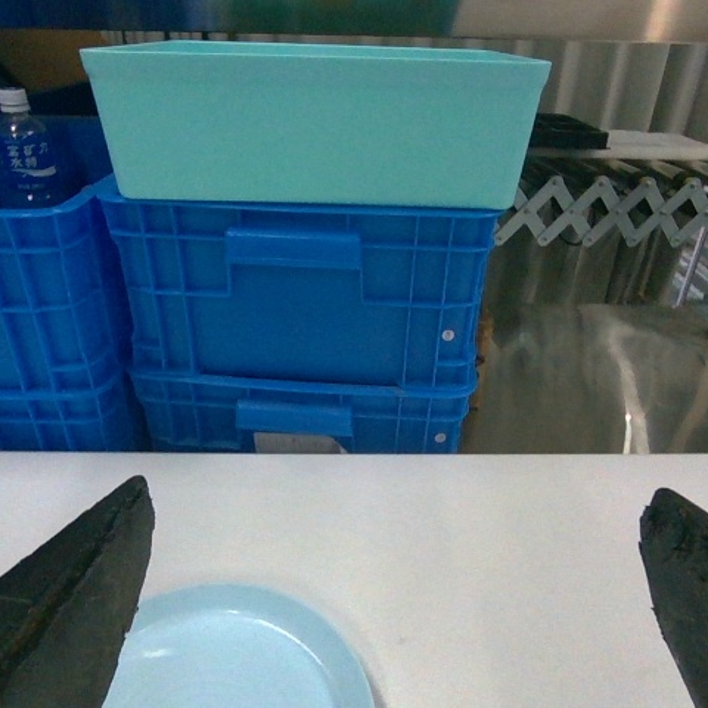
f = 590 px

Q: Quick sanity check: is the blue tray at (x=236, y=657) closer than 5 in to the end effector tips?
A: no
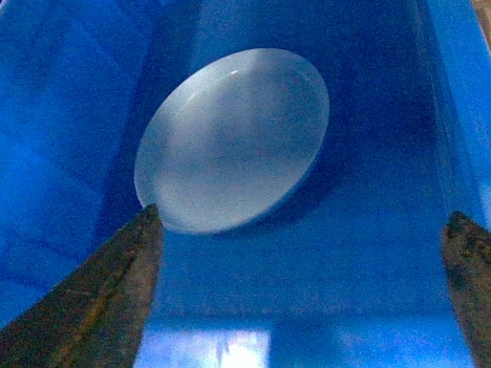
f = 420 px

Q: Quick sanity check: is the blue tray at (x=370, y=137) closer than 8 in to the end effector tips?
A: no
